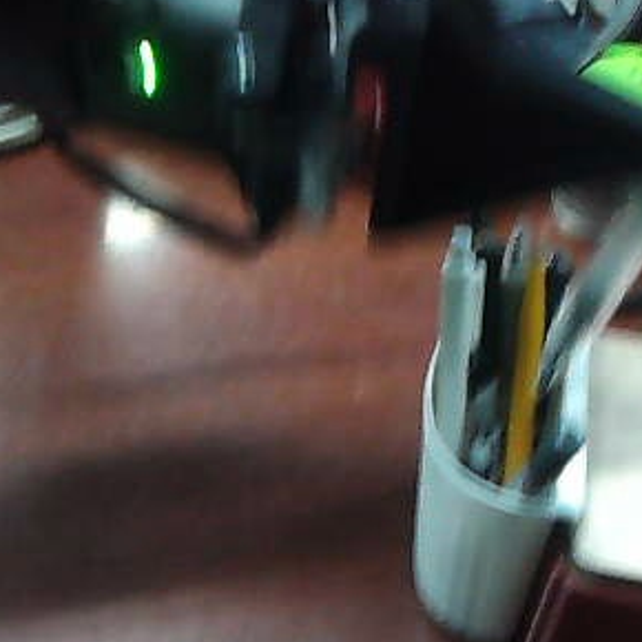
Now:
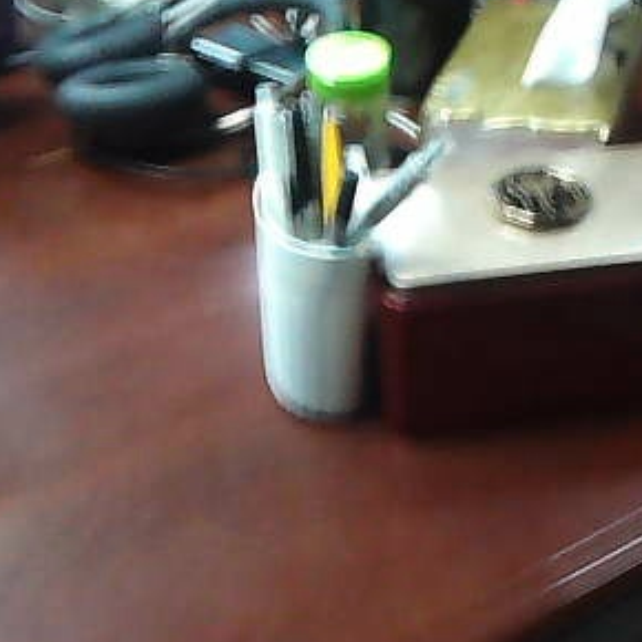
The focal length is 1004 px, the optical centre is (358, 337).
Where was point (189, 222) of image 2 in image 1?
[376, 242]
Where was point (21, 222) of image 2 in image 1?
[189, 187]
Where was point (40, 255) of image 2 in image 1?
[198, 245]
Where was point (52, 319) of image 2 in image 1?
[184, 349]
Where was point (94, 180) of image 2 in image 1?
hidden
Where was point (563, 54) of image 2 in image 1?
out of view
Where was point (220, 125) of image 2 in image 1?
hidden
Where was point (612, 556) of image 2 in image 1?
out of view
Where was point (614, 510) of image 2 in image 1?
out of view
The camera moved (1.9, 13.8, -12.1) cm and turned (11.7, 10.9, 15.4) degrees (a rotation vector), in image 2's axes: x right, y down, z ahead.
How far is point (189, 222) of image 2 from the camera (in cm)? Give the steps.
In image 1: (376, 242)
Lens distortion: small
With the camera's turn undone = (376, 242) rotated by (-11.7, -10.9, -15.4) degrees = (186, 471)
Disparity in y = 471 - 222 = 249 px
Pixels from centre = 471 - 337 = 134 px
Depth = (focal length · move down - pixels from centre · move ahead) / disparity = (1004 · 13.8 - 134 · (-12.1)) / 249 = (13855.2 - (-1621.4)) / 249 = 15476.6 / 249 = 62.2 cm
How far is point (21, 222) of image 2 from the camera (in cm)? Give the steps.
In image 1: (189, 187)
Lens distortion: small
With the camera's turn undone = (189, 187) rotated by (-11.7, -10.9, -15.4) degrees = (-22, 468)
Disparity in y = 468 - 222 = 246 px
Pixels from centre = 468 - 337 = 131 px
Depth = (focal length · move down - pixels from centre · move ahead) / disparity = (1004 · 13.8 - 131 · (-12.1)) / 246 = (13855.2 - (-1585.1)) / 246 = 15440.3 / 246 = 62.8 cm
